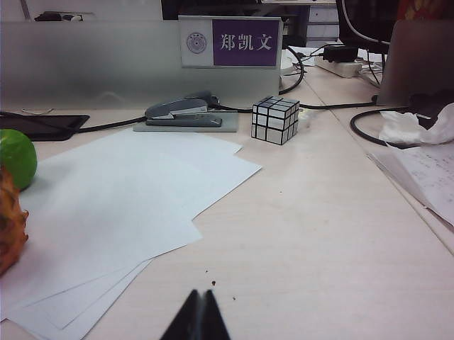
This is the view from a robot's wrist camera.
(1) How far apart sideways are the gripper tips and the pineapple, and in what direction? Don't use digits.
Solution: Left: nineteen centimetres
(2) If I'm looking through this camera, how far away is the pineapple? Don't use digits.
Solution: Twenty-nine centimetres
